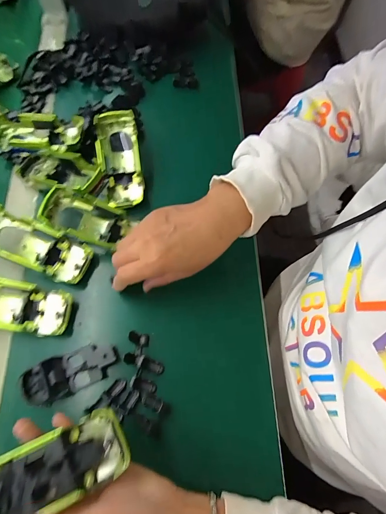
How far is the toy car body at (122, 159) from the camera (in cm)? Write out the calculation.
Edge pixels: (115, 110), (123, 209)
Real span: about 13.5 cm
Span in the image = sqrt((123 - 115)^2 + (209 - 110)^2) = 99 px
Focal length: about 290 px
Depth = focal length * real span / span in the image = 290 * 13.5 / 99 = 39.5 cm
